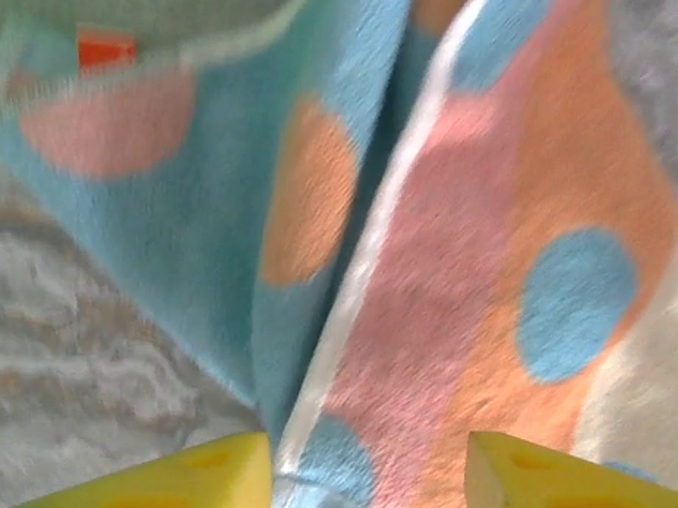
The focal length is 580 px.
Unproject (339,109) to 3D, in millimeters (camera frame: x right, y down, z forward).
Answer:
(0, -32, 128)

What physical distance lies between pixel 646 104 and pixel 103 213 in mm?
182

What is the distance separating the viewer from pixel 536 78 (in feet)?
0.50

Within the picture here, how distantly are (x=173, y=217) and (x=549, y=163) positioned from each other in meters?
0.11

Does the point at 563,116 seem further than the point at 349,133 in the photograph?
Yes

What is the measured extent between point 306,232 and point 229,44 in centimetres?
7.6

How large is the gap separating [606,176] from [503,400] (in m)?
0.07

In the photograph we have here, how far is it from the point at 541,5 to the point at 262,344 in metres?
0.11

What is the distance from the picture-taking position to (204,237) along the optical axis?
0.539 feet

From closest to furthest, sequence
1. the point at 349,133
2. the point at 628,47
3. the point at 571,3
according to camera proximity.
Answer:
the point at 349,133 < the point at 571,3 < the point at 628,47

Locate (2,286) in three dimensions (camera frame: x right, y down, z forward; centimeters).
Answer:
(-9.6, 0.9, 16.6)

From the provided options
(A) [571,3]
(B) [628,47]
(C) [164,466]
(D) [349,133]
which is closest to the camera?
(C) [164,466]

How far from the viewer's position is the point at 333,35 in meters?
0.13

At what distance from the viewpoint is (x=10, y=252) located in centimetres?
16.6

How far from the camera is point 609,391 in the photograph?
7.38 inches

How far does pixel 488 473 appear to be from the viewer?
79mm

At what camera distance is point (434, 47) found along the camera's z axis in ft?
0.45

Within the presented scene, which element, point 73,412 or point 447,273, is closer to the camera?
point 447,273

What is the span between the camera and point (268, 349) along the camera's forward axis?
0.14 metres

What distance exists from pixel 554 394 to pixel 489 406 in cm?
2.4

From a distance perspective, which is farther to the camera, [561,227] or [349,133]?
[561,227]

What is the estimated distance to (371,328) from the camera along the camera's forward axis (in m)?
0.14

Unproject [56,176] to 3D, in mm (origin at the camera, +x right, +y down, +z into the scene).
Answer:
(-79, -22, 164)
